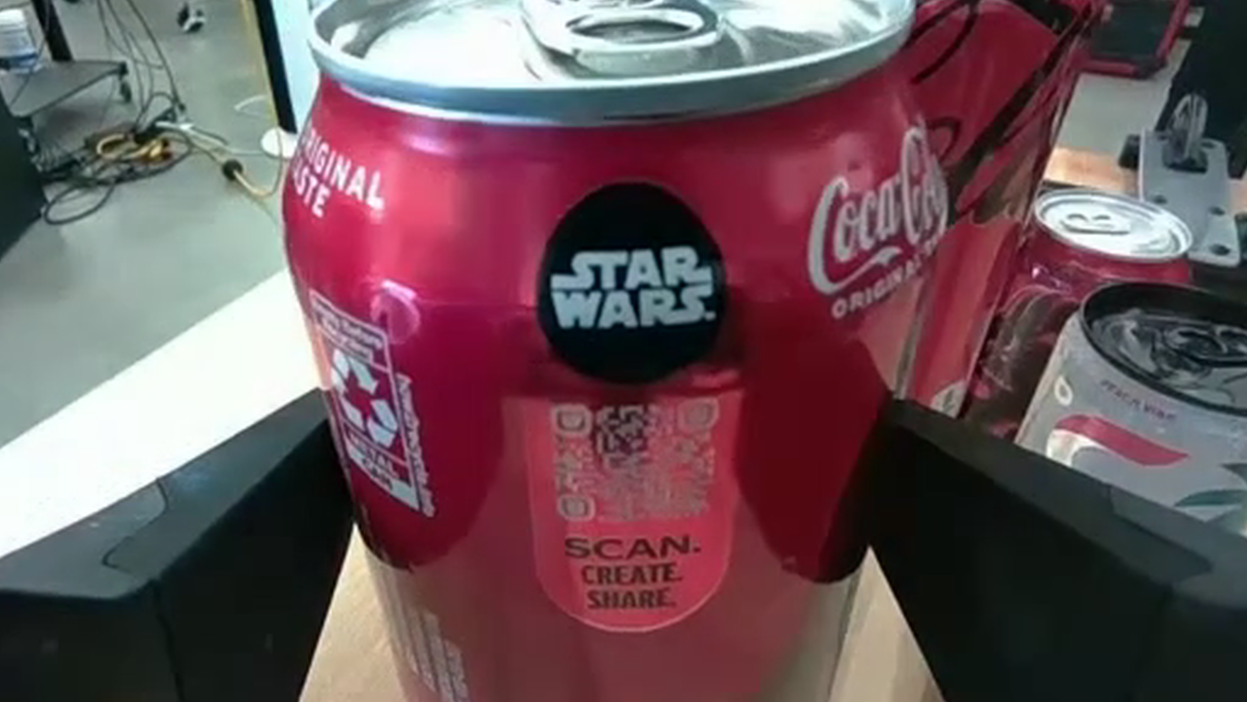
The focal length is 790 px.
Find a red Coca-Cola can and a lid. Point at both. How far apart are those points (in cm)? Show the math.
Red Coca-Cola can: at (614, 201), depth ≈ 5.7 cm
Lid: at (605, 30), depth ≈ 6.8 cm
Offset in the image plane ≈ 1.6 cm
Depth offset = 6.8 − 5.7 = 1.1 cm
Straight-line distance = √(offset in the image plane² + depth offset²) = √(1.6² + 1.1²) = 1.9 cm
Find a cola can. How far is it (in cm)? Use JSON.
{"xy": [1102, 237], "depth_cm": 30.7}
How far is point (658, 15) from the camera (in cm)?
7.1
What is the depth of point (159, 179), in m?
2.51
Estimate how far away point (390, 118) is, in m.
0.06
